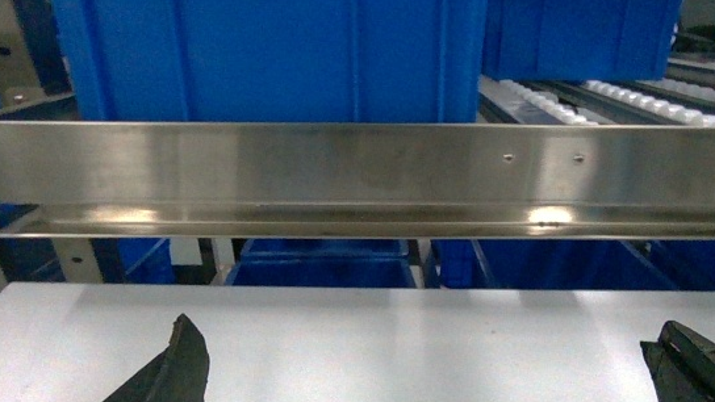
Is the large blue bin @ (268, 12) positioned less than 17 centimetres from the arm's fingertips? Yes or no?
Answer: no
